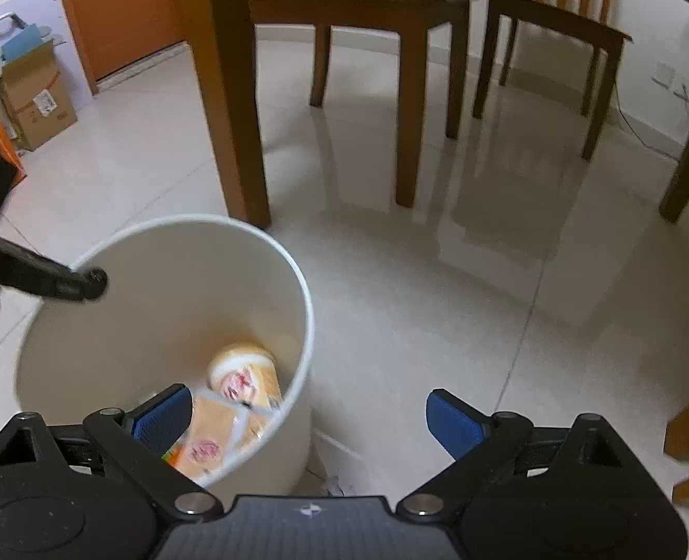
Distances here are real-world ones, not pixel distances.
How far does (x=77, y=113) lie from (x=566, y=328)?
1.74m

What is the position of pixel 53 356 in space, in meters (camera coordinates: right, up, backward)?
(-0.235, -0.058, -0.243)

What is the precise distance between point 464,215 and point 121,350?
61.4 cm

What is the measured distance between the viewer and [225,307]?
0.38 meters

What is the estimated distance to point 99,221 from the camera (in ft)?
2.32

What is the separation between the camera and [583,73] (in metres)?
1.12

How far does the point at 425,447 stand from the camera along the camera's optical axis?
0.42m

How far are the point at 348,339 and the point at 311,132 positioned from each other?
23.53 inches

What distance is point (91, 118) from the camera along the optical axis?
111.7cm

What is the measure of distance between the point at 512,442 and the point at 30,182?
50.53 inches

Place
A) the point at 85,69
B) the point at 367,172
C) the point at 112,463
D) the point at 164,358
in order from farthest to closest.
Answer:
the point at 85,69, the point at 367,172, the point at 164,358, the point at 112,463

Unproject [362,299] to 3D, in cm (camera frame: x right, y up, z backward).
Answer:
(2.6, -2.9, -56.9)

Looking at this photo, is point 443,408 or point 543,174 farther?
point 543,174

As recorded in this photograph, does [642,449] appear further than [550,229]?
No

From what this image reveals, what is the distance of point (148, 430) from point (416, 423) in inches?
16.01

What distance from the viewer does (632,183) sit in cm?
85.2

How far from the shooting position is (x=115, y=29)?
4.216 feet

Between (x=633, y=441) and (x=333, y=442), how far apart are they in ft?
1.43

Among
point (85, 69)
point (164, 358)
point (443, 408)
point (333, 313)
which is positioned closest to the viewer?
point (443, 408)

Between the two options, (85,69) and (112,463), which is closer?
(112,463)

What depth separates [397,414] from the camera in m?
0.45

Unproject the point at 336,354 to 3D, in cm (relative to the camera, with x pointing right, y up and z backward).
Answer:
(-1.0, -9.9, -51.0)

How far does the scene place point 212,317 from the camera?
388 millimetres
